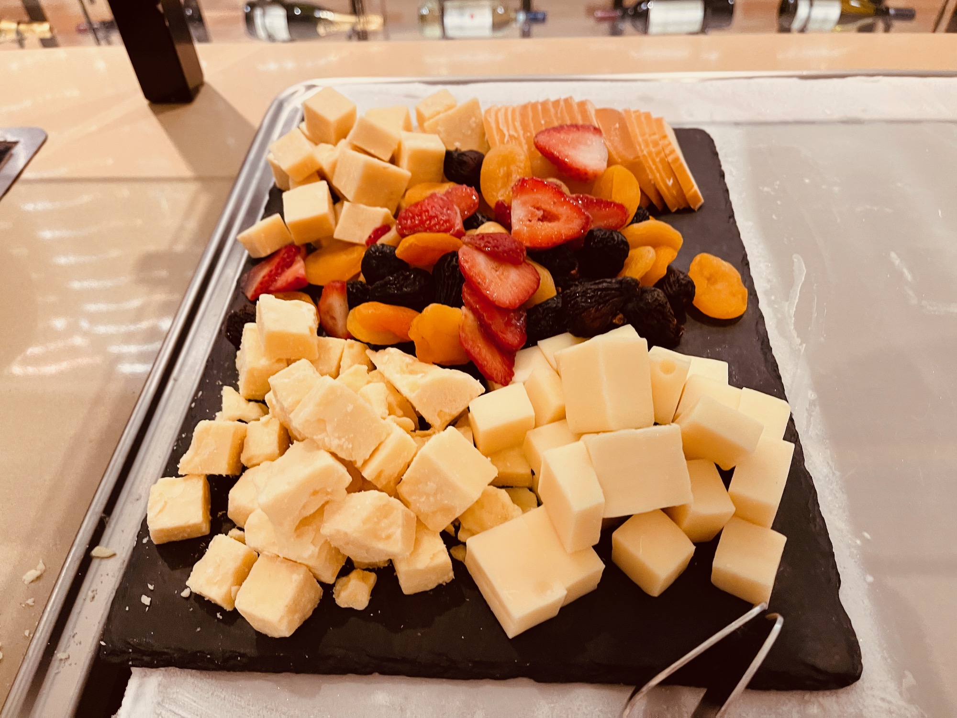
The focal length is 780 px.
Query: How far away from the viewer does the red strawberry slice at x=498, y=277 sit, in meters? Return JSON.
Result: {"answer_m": 0.272}
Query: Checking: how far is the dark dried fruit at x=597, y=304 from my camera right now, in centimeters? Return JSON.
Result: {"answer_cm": 27.0}
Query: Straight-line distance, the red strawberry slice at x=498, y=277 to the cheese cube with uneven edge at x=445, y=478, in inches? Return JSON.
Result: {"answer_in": 3.1}
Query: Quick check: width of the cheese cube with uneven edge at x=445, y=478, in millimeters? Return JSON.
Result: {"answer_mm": 22}
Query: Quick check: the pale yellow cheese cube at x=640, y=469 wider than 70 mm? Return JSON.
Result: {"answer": false}
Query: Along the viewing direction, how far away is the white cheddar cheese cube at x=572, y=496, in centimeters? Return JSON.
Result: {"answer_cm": 21.7}
